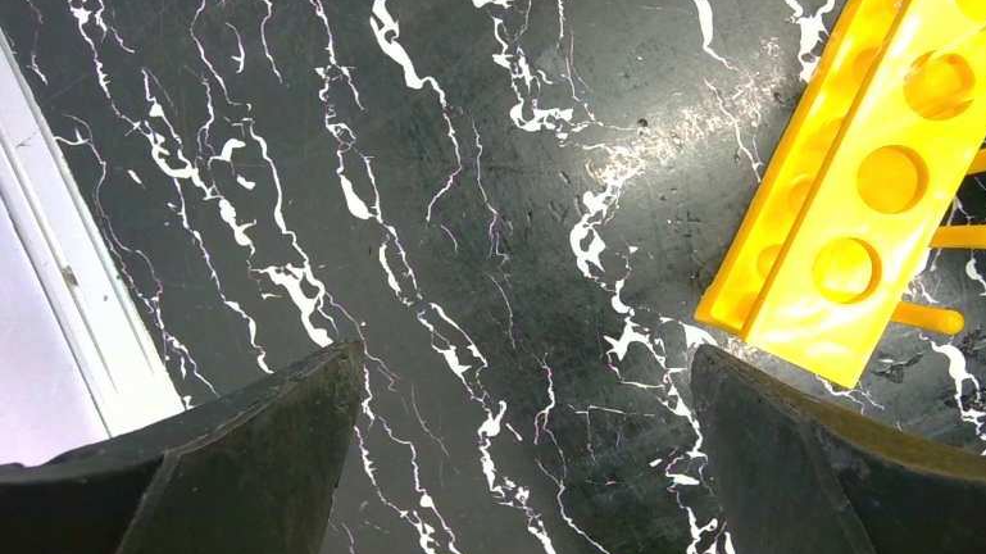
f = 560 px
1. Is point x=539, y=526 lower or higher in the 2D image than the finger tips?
lower
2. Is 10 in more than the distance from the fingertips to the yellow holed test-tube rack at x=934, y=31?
yes
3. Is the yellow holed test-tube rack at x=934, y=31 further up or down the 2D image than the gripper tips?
up
